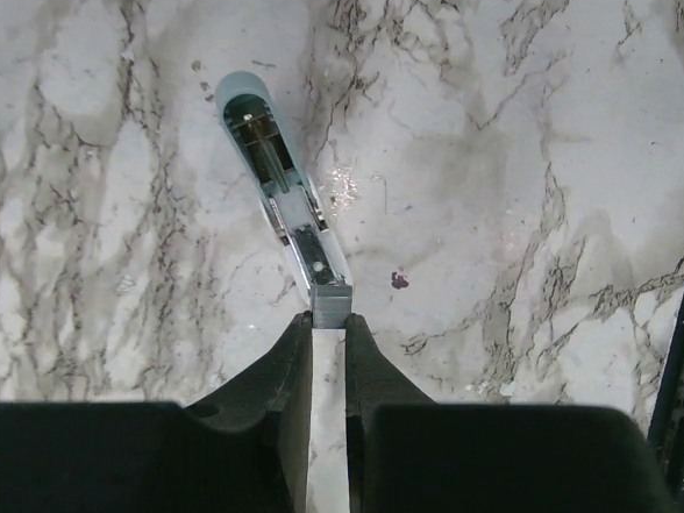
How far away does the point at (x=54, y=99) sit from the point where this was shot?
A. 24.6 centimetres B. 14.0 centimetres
A
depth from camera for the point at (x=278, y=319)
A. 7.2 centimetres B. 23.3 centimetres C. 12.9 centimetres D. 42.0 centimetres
B
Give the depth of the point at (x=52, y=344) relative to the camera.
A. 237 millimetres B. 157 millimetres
A
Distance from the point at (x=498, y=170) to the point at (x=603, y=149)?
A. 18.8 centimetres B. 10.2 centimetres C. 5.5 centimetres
C
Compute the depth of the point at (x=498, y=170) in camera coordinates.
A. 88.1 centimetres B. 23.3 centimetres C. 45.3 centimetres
B
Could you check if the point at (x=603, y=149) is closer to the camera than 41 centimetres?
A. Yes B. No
A
